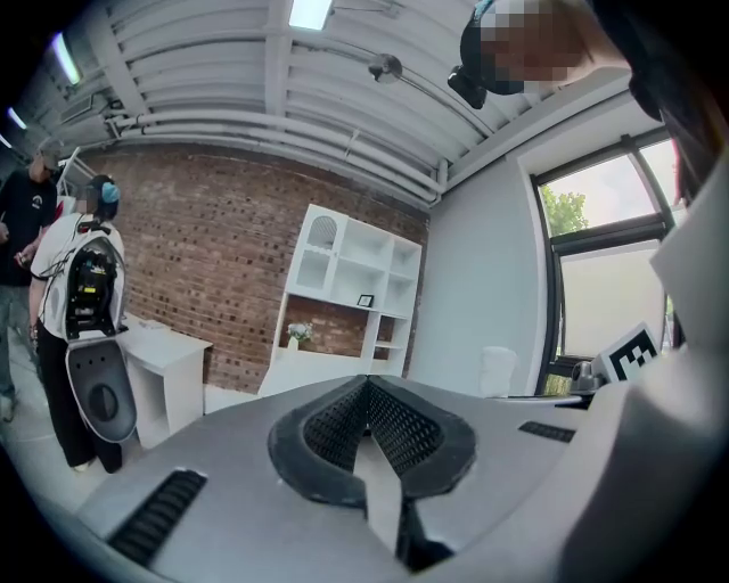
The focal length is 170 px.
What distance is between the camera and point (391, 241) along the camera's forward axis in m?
1.386

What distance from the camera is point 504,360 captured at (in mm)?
152

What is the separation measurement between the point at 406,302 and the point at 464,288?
20.43 inches

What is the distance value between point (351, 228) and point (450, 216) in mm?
1097

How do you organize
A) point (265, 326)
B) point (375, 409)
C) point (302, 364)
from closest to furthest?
point (375, 409)
point (302, 364)
point (265, 326)

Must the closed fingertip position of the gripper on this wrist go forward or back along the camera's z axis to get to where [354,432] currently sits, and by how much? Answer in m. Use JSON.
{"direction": "back", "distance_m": 0.024}

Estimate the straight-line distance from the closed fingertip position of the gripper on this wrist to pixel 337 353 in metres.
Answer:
1.432

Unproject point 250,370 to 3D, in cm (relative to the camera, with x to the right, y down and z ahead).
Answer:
(-91.2, 65.2, 115.1)

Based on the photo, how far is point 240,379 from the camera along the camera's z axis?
1.112m

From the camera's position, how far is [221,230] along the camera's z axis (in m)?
1.139

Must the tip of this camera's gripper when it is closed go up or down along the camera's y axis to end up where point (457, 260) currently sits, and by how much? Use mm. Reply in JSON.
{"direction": "up", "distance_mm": 322}

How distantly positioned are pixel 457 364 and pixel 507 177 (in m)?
1.648

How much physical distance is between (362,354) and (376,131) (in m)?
2.089

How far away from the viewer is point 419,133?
126.7 cm

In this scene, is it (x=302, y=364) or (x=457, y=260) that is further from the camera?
(x=457, y=260)

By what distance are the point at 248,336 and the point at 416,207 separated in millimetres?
2166

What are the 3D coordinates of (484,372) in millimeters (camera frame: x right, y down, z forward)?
(136, 95, 160)

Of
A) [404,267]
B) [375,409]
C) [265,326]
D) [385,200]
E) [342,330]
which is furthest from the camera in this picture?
[385,200]

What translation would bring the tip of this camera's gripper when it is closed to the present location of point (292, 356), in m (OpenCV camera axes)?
(-0.518, 0.427, 1.007)

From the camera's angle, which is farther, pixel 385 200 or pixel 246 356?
pixel 385 200

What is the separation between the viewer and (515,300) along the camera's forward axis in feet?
3.068

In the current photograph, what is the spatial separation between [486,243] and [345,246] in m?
1.188

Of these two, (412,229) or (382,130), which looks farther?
(412,229)

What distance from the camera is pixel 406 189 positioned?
1.643 m

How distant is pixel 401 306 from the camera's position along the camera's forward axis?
4.949ft

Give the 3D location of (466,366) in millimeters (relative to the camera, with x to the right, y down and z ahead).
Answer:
(794, 602, 1163)

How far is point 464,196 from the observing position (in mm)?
1494
